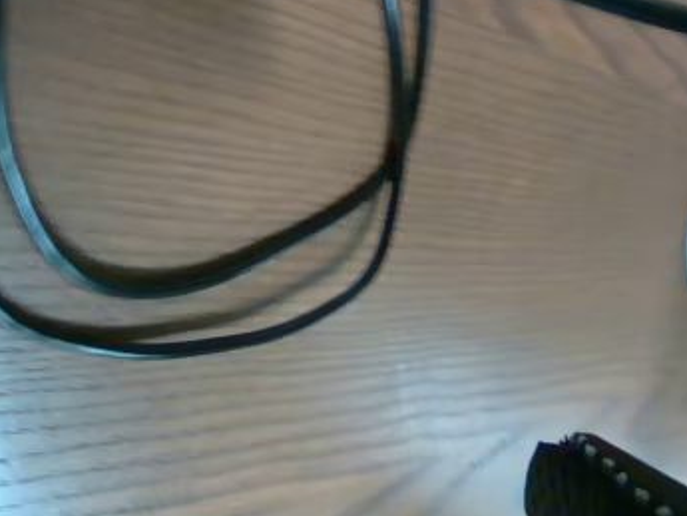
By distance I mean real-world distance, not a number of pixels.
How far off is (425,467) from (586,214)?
14.5cm

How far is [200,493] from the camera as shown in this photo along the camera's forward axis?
20.5 centimetres

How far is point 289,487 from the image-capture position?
0.24m

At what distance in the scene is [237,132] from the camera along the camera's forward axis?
0.17 meters

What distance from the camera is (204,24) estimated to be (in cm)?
15.7

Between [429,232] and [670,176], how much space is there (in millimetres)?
214

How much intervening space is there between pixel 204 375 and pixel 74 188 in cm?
7.2

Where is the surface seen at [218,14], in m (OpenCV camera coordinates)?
(-0.032, -0.061, 0.159)

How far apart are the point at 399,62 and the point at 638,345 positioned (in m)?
0.31

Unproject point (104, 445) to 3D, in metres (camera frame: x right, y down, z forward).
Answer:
(-0.066, 0.052, 0.173)

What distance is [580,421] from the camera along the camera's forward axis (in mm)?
410

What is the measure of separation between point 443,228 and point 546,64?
0.08m

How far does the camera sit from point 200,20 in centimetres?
15.6

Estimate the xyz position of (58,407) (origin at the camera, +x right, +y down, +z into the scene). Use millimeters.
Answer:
(-73, 39, 159)

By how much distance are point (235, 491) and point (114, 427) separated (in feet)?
0.20

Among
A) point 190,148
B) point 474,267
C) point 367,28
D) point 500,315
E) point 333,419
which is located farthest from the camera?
point 500,315

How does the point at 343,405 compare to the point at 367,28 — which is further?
the point at 343,405

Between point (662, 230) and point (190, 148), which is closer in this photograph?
point (190, 148)

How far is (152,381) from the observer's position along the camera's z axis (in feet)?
0.58

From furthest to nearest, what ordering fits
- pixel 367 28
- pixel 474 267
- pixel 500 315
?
1. pixel 500 315
2. pixel 474 267
3. pixel 367 28

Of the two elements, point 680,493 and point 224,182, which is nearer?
point 680,493

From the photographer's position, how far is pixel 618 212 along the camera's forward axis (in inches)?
14.14

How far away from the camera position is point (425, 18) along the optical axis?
0.21 meters
